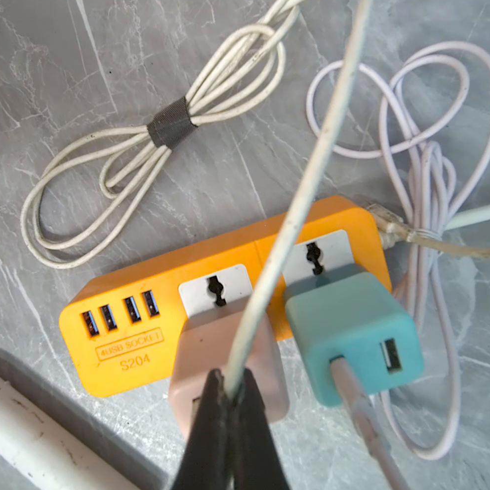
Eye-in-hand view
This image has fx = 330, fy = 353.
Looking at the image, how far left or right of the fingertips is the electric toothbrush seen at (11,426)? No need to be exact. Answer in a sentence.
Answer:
The left/right displacement of the electric toothbrush relative to the tool tip is 12 cm to the left.
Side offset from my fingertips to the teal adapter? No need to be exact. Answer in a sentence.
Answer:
Laterally, the teal adapter lies away from the gripper tips by 4 cm to the right.
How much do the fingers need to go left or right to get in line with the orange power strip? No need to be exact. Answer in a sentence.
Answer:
To be in line with the orange power strip, the fingertips should slide 5 cm to the left.
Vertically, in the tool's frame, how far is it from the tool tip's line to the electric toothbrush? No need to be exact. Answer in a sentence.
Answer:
Viewed through the wrist-mounted camera, the electric toothbrush is displaced vertically from the gripper's boresight by 10 cm down.
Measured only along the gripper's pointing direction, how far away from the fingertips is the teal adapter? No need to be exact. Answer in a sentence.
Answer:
Moving straight along its axis, the tool tip reaches the level of the teal adapter after 2 cm.
